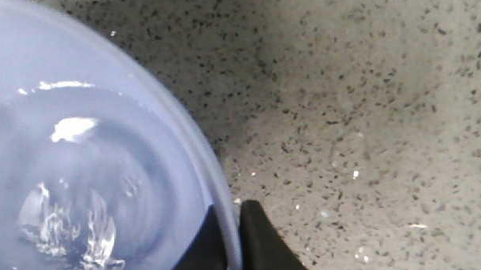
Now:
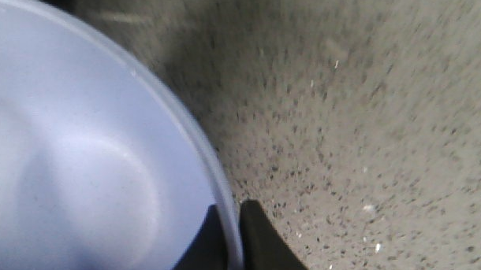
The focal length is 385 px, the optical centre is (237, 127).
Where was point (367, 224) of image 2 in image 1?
[335, 144]
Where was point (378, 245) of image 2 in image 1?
[355, 169]
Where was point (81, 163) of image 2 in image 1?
out of view
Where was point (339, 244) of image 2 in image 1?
[302, 175]
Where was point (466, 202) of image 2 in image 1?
[464, 91]
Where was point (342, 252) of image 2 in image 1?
[308, 185]
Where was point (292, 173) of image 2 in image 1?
[230, 95]
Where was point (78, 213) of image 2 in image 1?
out of view
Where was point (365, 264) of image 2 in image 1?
[340, 196]
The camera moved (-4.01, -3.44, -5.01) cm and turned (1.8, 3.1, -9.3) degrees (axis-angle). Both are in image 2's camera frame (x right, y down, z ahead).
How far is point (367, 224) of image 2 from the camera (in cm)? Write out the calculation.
In image 1: (335, 144)
Lens distortion: small
With the camera's turn undone = (335, 144) rotated by (-1.8, -3.1, 9.3) degrees = (308, 170)
Disparity in x = 308 − 367 = -59 px
Pixels from centre = 308 − 237 = 71 px
Depth = (focal length × move right − pixels from centre × move ahead) ÷ disparity = (385 × (-4.01) − 71 × (-5.01)) ÷ (-59) = (-1543.85 − (-355.71)) ÷ (-59) = -1188.14 ÷ (-59) = 20.1 cm
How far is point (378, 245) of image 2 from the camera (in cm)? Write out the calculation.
In image 1: (355, 169)
Lens distortion: small
With the camera's turn undone = (355, 169) rotated by (-1.8, -3.1, 9.3) degrees = (324, 197)
Disparity in x = 324 − 378 = -54 px
Pixels from centre = 324 − 237 = 87 px
Depth = (focal length × move right − pixels from centre × move ahead) ÷ disparity = (385 × (-4.01) − 87 × (-5.01)) ÷ (-54) = (-1543.85 − (-435.87)) ÷ (-54) = -1107.98 ÷ (-54) = 20.5 cm
